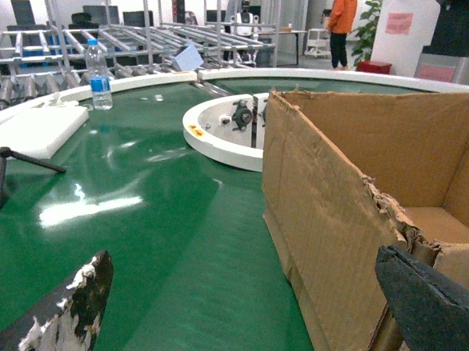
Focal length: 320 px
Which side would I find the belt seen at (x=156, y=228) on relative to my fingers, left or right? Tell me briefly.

Easy: left.

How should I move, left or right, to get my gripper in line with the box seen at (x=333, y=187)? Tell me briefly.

Right, that's it.

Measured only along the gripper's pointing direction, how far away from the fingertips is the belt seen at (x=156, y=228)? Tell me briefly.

Roughly 32.3 cm.

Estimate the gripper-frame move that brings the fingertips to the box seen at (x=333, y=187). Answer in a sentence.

You'd move 7.8 cm to the right, 5.4 cm down and 13.4 cm forward.

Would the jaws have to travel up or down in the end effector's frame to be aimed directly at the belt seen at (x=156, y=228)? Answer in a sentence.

The gripper should go down.

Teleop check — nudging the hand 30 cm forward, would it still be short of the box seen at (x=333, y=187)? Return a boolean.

false

